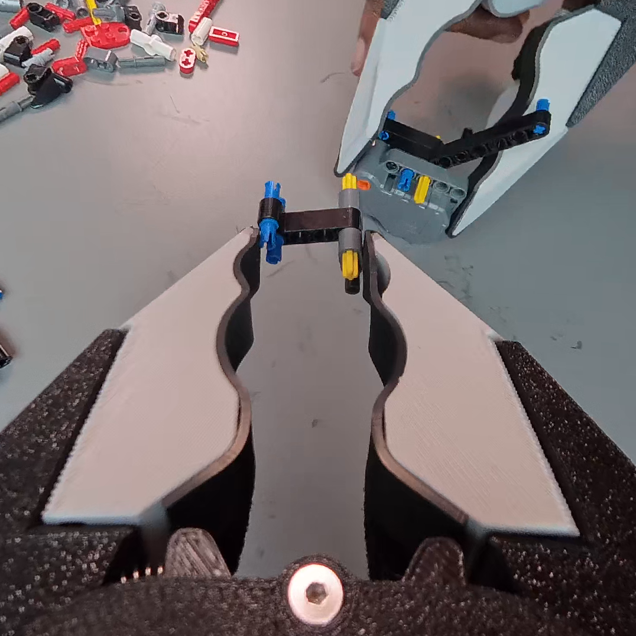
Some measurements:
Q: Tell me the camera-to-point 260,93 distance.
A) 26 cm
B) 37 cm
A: A)
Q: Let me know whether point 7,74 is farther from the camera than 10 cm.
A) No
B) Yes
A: B)
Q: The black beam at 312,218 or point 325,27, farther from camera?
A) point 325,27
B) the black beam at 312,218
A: A)
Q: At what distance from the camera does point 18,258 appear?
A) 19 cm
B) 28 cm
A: A)
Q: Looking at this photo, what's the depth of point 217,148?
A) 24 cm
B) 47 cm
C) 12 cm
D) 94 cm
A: A)
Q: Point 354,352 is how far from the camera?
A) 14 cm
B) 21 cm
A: B)
